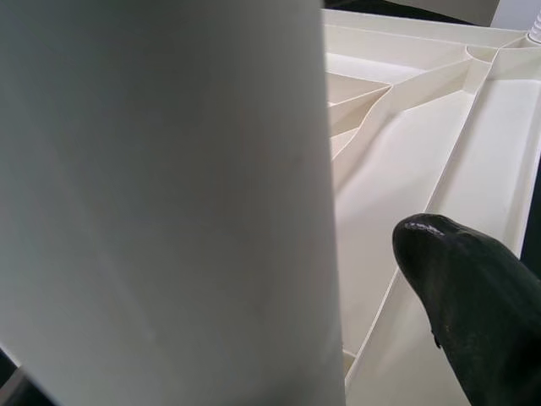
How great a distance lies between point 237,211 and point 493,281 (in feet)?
0.166

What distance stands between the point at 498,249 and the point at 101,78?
0.258 ft

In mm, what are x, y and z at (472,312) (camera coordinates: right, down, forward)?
(39, 22, 66)

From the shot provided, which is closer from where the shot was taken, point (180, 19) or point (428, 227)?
point (180, 19)

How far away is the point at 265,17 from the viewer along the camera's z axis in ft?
0.232

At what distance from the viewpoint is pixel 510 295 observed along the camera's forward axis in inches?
2.42

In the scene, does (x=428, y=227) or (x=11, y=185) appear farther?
(x=428, y=227)

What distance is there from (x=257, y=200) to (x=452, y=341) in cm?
5.0

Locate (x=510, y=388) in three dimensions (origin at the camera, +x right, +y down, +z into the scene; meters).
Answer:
(0.042, 0.033, 0.060)

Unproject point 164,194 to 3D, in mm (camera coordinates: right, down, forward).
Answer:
(-16, -1, 51)

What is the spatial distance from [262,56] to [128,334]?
0.189 ft

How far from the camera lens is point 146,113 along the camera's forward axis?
1.86 inches

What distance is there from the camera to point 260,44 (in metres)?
0.067

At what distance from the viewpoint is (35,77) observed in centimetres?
4.5

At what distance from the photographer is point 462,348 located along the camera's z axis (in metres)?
0.068

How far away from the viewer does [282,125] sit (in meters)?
0.073

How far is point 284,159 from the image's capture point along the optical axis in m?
0.074

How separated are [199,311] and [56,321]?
2.9cm

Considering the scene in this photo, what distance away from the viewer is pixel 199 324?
0.059m
